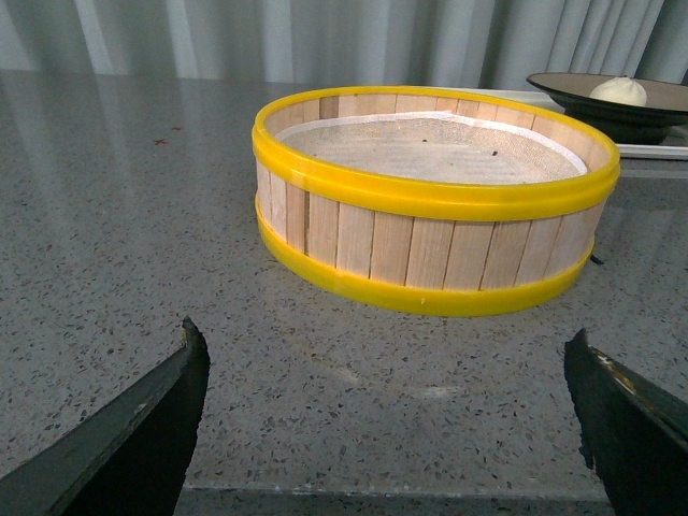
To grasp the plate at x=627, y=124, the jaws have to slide right.
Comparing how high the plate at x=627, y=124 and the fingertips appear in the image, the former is higher.
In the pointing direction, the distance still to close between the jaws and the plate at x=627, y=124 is 346 mm.
